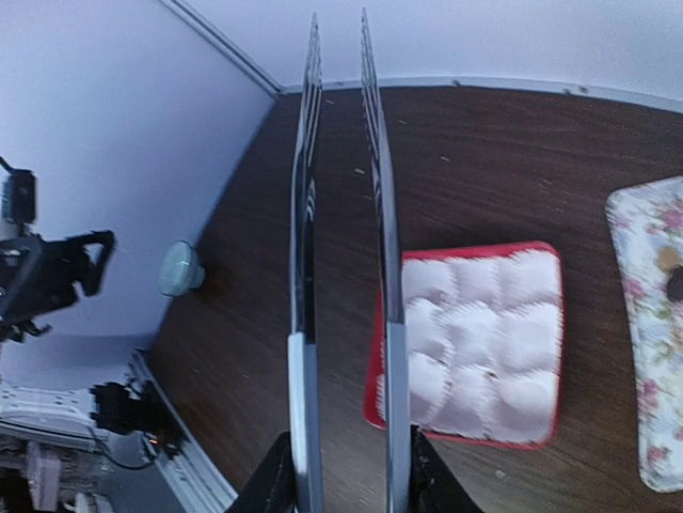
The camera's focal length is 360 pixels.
am i right that the spot at (147, 260) is further from camera than the spot at (349, 390)
Answer yes or no.
Yes.
Where along the depth axis is the spot at (134, 454), counting from the camera (centimetres)? Roughly is fine. Spell it out.
Sixty-three centimetres.
Give the depth of the spot at (620, 304) relative to the camera. (Unit: centimetres) Roughly is fine. Spell it out.
Twenty-eight centimetres.
What's the camera depth reading for the spot at (53, 295) (centimetres)? Roughly is fine. Spell it out.
Twenty-seven centimetres.
I'd like the distance from the camera to the spot at (565, 144). (Unit: centimetres) Roughly is fine. Spell it out.
Thirty-seven centimetres.
How far into the scene is the spot at (599, 123), counting from the camera (centimetres)? Roughly is fine. Spell it out.
Thirty-five centimetres.
Could you tell me how far apart the spot at (53, 295) and the spot at (599, 123) really are (centimetres)? Roughly is fine. Spell it out.
Sixty-three centimetres.
Distance, the spot at (620, 304) to the spot at (134, 454) (centimetres)? Roughly is fine. Spell it out.
Ninety-one centimetres.
